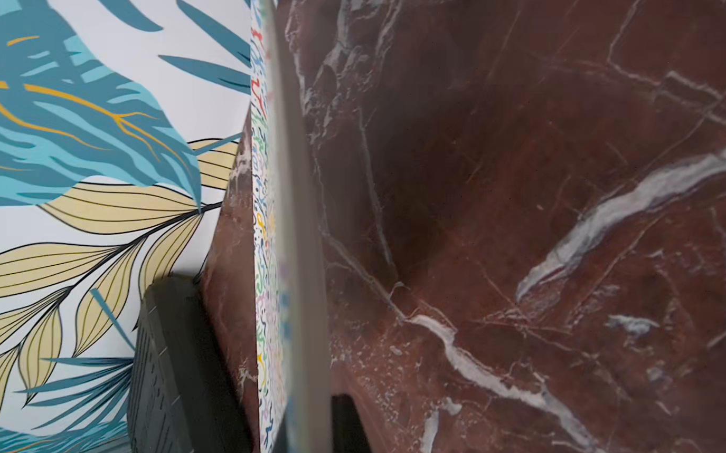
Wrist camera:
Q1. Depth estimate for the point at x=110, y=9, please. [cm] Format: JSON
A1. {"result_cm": 29.2}

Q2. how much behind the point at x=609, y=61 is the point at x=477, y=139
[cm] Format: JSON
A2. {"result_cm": 4.2}

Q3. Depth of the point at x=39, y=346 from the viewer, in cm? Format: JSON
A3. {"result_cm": 48.7}

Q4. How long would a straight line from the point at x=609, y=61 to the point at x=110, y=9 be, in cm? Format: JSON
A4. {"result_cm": 38.0}

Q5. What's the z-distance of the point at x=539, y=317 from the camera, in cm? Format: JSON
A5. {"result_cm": 18.8}

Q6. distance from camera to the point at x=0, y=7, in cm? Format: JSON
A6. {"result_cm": 25.0}

